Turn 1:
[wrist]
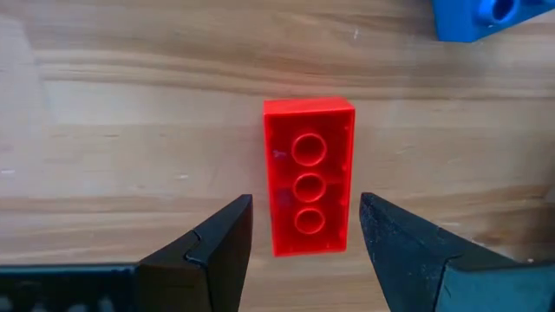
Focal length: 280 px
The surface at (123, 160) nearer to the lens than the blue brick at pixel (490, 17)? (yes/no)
no

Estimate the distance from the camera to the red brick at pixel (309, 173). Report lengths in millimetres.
roughly 106 mm

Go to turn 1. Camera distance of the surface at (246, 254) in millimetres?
roughly 93 mm

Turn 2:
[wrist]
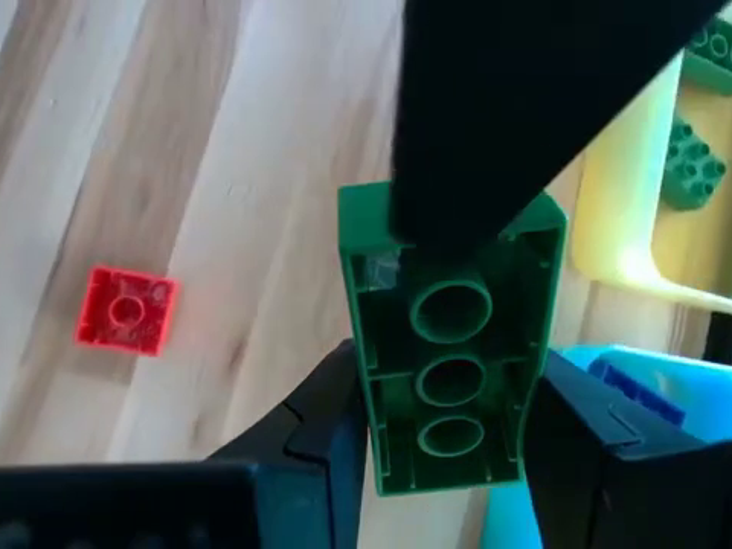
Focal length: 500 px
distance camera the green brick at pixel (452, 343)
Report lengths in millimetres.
roughly 83 mm

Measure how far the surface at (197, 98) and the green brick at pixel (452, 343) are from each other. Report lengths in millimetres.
roughly 202 mm

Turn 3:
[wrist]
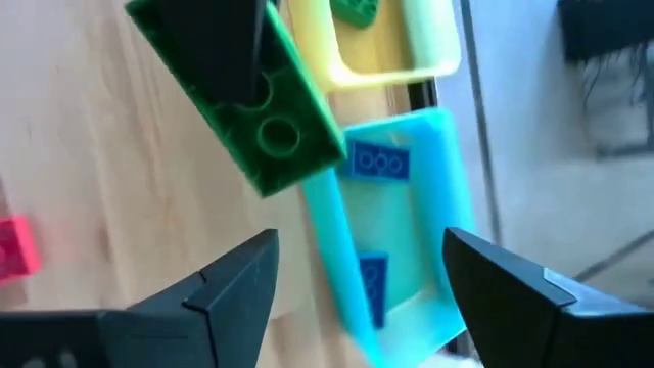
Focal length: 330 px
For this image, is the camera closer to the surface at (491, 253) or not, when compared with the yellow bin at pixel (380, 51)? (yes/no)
yes

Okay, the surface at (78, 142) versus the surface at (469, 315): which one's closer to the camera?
the surface at (469, 315)

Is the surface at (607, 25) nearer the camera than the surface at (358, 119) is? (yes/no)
no

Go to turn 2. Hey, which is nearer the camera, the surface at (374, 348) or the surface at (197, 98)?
the surface at (374, 348)

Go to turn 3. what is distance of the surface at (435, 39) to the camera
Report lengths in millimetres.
roughly 325 mm

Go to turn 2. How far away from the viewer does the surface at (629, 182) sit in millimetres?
roughly 245 mm

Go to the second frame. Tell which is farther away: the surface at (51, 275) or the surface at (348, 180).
the surface at (348, 180)

